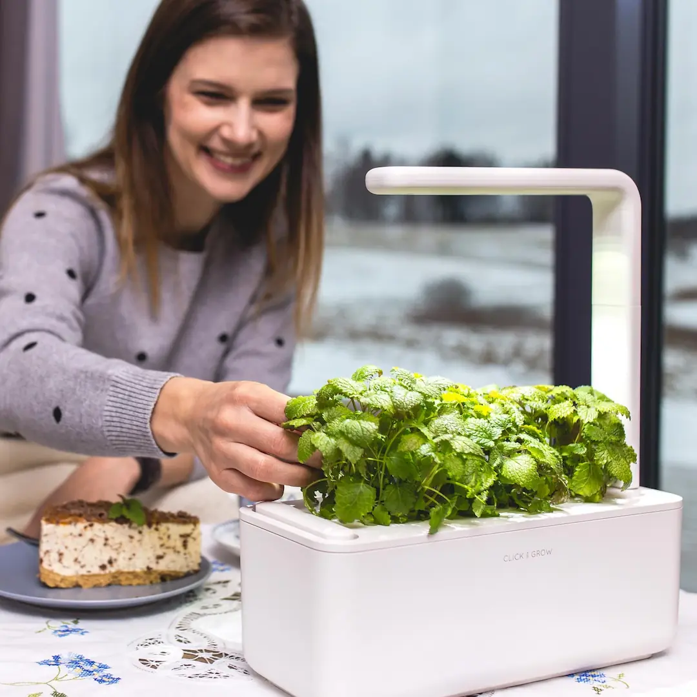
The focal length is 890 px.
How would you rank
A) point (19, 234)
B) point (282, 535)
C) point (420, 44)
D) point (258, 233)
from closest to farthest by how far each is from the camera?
point (282, 535)
point (19, 234)
point (258, 233)
point (420, 44)

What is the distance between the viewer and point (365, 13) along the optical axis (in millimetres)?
2598

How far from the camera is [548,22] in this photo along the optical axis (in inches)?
90.7

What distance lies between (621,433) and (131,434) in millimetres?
558

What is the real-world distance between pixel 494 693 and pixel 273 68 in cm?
107

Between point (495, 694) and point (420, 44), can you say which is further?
point (420, 44)

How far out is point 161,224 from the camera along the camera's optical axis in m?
1.64

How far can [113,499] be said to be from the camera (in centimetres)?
135

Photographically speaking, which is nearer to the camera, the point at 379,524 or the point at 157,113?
the point at 379,524

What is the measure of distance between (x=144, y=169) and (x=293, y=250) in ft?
1.06

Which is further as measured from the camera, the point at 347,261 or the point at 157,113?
the point at 347,261

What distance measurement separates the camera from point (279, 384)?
1743mm

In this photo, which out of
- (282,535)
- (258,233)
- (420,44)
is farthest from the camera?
(420,44)

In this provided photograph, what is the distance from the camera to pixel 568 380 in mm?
1696

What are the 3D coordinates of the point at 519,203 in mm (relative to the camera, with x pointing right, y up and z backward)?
(459, 390, -2393)

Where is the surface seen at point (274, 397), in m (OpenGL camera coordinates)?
(-0.07, -0.05, -0.84)

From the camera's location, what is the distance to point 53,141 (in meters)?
2.78

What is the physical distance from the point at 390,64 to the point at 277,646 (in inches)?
83.7

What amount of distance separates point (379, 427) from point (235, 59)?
2.92 feet

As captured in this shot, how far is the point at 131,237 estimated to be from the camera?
61.6 inches

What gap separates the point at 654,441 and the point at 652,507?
0.89 meters

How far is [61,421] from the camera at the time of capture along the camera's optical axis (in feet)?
3.66

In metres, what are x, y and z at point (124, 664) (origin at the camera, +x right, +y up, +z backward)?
(-0.21, -0.29, -0.83)
